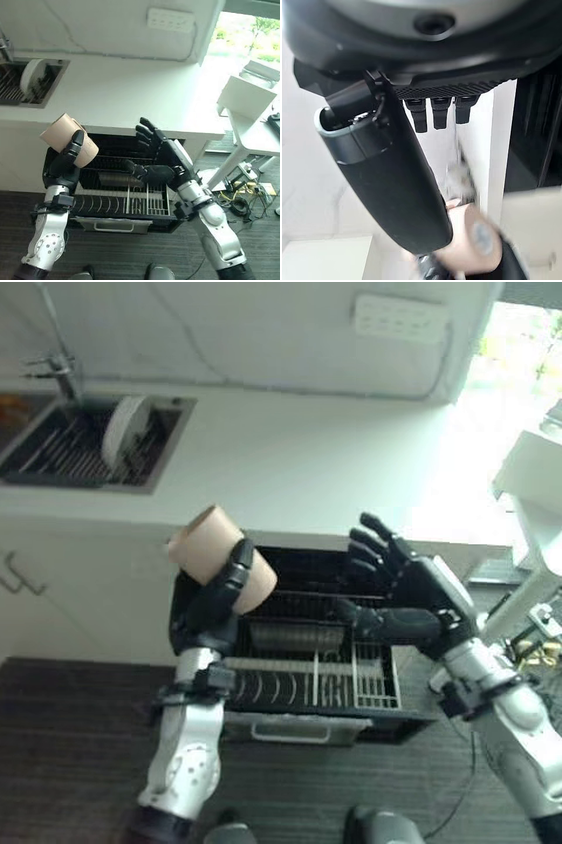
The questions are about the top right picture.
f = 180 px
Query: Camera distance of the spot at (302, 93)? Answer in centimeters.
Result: 80.7 cm
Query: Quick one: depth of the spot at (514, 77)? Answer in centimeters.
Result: 6.0 cm
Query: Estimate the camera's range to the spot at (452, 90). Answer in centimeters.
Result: 8.4 cm
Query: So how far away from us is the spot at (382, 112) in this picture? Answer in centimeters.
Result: 6.4 cm
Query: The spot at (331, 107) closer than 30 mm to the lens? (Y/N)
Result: N
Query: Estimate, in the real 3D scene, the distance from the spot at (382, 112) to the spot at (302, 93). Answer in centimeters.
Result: 94.2 cm
